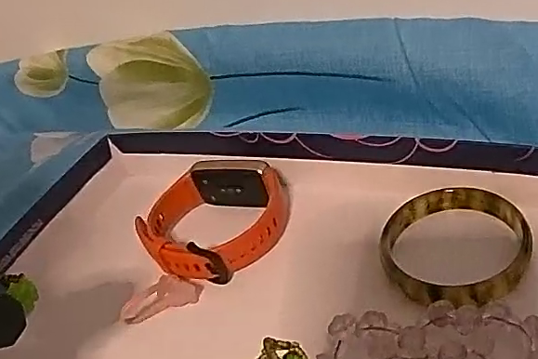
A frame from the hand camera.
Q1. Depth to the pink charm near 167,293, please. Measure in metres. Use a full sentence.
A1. Relative to the camera, the pink charm near 167,293 sits at a depth of 0.24 m.

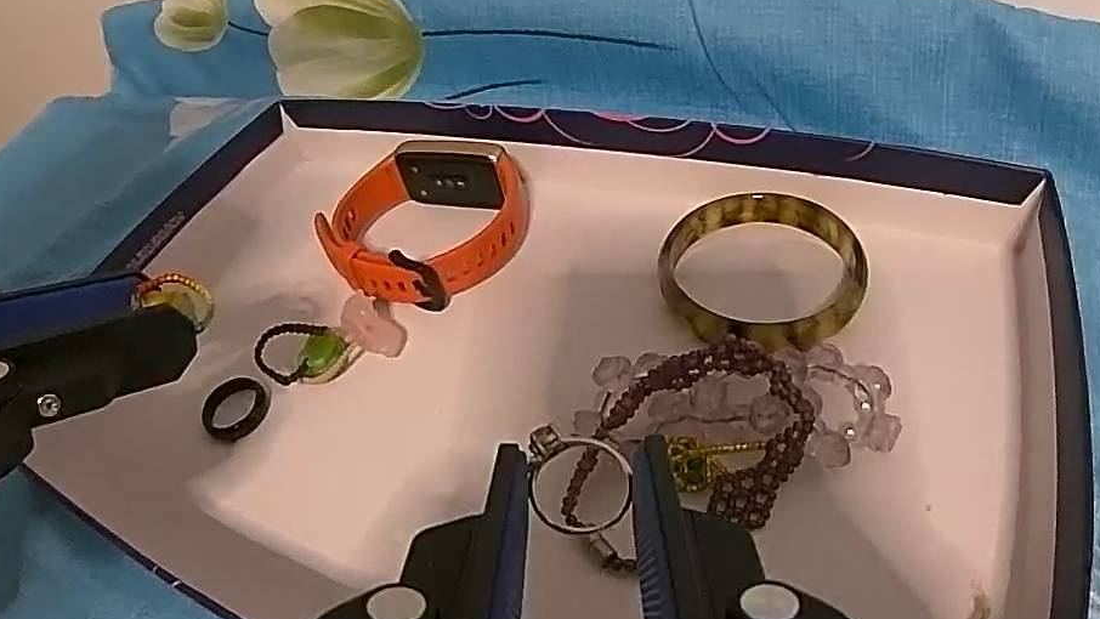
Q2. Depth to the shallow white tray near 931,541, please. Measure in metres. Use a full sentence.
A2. Relative to the camera, the shallow white tray near 931,541 sits at a depth of 0.15 m.

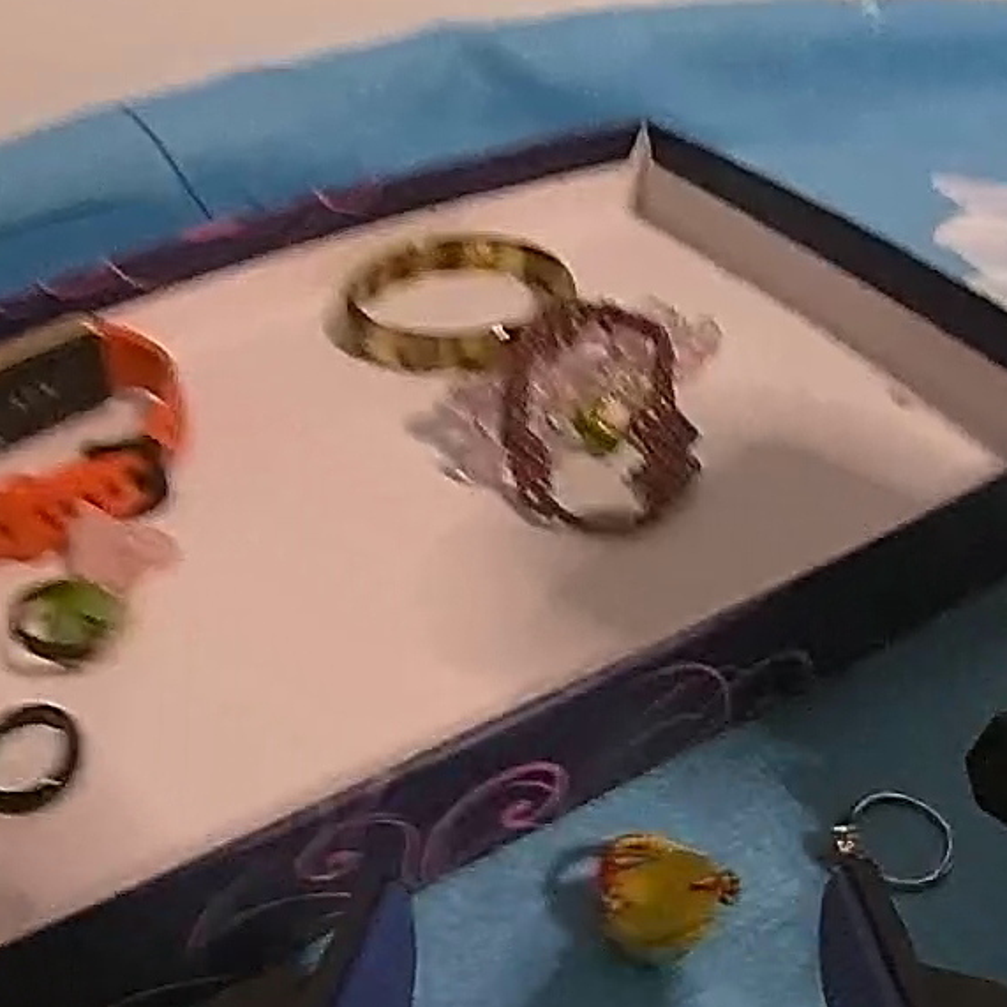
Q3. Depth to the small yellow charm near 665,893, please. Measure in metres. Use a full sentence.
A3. Relative to the camera, the small yellow charm near 665,893 sits at a depth of 0.15 m.

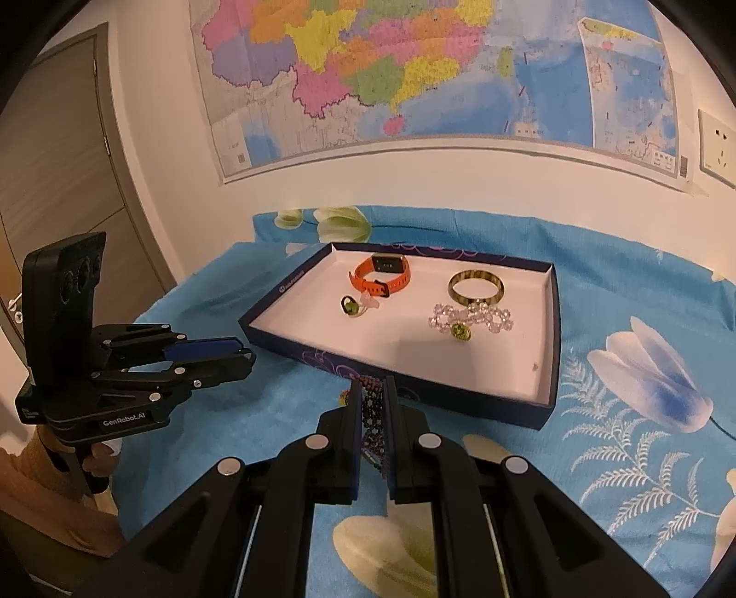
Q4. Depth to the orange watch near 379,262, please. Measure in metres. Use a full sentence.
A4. Relative to the camera, the orange watch near 379,262 sits at a depth of 0.35 m.

